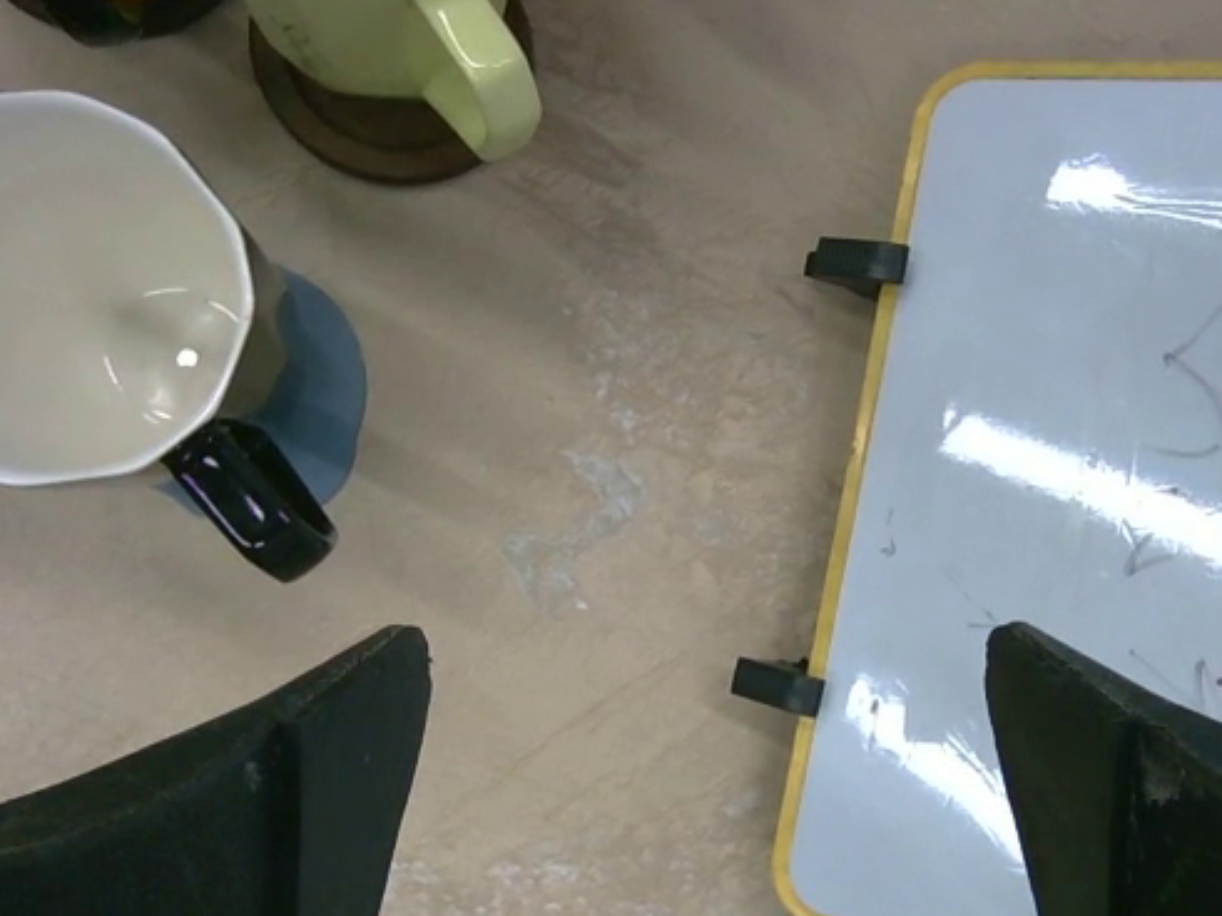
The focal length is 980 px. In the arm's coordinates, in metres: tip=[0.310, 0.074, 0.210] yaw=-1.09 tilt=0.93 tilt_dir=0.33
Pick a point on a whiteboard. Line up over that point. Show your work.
Whiteboard: at (1180, 436)
Where the gripper would land: (595, 593)
Gap right in the image ≈ 0.173 m
Gap up in the image ≈ 0.050 m
Image right, in the arm's axes = (cos(yaw), sin(yaw)) = (cos(-1.09), sin(-1.09)) = (0.462, -0.887)
Image up, in the arm's axes = (-sin(yaw), cos(yaw)) = (0.887, 0.462)
Move = gap right · image right + gap up · image up = 0.173 · (0.462, -0.887) + 0.050 · (0.887, 0.462) = (0.124, -0.130) m
New position = tip + move = (0.310, 0.074) + (0.124, -0.130) = (0.434, -0.056) m
Length of the move = √(0.124² + (-0.130)²) = 0.180 m
Lined up to begin with (within 0.02 m)? 0.180 ≥ 0.02, so no
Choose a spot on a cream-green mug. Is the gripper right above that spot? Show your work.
Cream-green mug: at (379, 13)
Where the gripper would land: (595, 593)
Gap right in the image ≈ -0.061 m
Gap up in the image ≈ 0.146 m
Image right, in the arm's axes = (cos(yaw), sin(yaw)) = (cos(-1.09), sin(-1.09)) = (0.462, -0.887)
Image up, in the arm's axes = (-sin(yaw), cos(yaw)) = (0.887, 0.462)
Move = gap right · image right + gap up · image up = -0.061 · (0.462, -0.887) + 0.146 · (0.887, 0.462) = (0.101, 0.122) m
New position = tip + move = (0.310, 0.074) + (0.101, 0.122) = (0.411, 0.196) m
Length of the move = √(0.101² + 0.122²) = 0.158 m
Lined up (within 0.02 m)? 0.158 ≥ 0.02, so no
